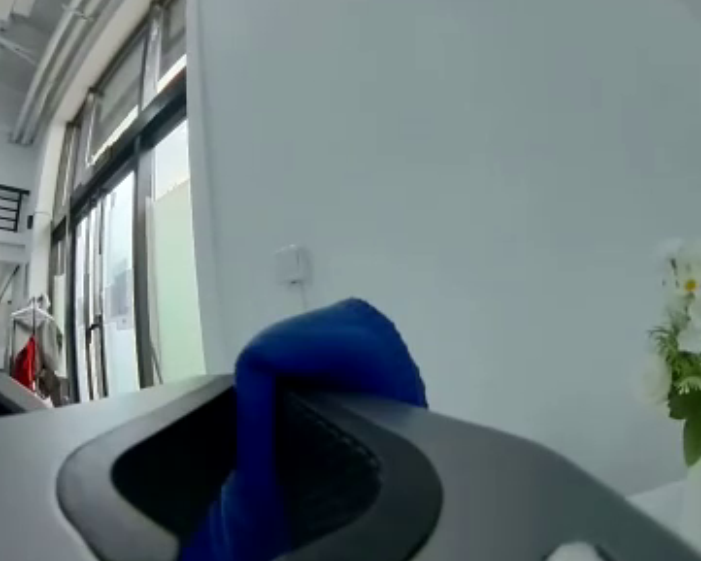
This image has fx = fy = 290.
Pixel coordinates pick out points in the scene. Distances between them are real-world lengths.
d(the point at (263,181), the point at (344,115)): 29 centimetres.
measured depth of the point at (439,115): 59 centimetres.
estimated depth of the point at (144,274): 147 centimetres.
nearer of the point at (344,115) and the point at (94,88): The point at (344,115).
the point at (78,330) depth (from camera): 201 centimetres.
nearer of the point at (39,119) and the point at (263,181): The point at (263,181).
